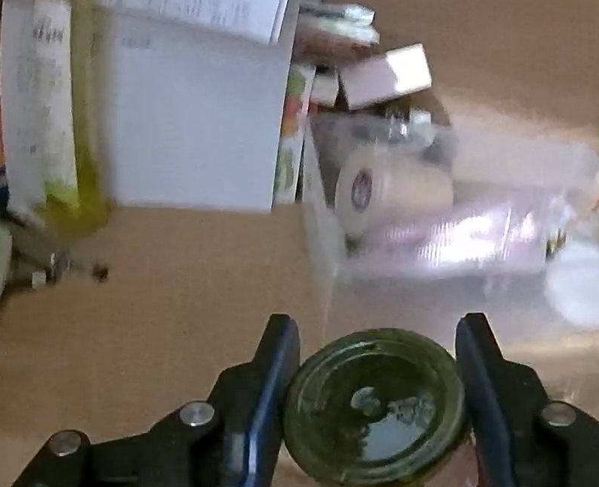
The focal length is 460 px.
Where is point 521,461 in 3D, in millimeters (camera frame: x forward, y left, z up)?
(64, -35, -37)

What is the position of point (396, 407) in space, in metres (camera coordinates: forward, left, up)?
(0.090, -0.019, -0.034)

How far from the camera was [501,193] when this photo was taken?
14.80 inches

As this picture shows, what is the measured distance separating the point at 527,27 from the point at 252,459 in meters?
0.463

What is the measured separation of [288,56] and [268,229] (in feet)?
0.403

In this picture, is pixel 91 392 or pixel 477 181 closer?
pixel 91 392

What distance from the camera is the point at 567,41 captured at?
39.2cm

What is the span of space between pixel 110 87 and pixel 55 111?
0.052m

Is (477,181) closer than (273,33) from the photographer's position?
No

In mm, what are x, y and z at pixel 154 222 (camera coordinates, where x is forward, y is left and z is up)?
(323, 106, 14)

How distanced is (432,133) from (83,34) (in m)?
0.257

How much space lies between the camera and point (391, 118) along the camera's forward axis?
1.172ft

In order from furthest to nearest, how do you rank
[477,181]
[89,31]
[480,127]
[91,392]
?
[480,127], [477,181], [89,31], [91,392]

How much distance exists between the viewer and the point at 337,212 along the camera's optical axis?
33.9cm

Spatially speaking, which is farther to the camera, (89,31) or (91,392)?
(89,31)

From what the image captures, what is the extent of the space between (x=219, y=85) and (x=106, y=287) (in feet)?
0.484

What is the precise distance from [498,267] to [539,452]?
0.159m

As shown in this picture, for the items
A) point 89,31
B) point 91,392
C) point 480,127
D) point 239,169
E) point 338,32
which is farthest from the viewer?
point 480,127

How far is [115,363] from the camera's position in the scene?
22.9 centimetres

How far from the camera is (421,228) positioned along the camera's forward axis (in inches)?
9.50

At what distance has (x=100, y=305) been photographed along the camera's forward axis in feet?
0.846

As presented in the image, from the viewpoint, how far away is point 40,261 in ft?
0.868

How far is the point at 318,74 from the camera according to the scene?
313mm
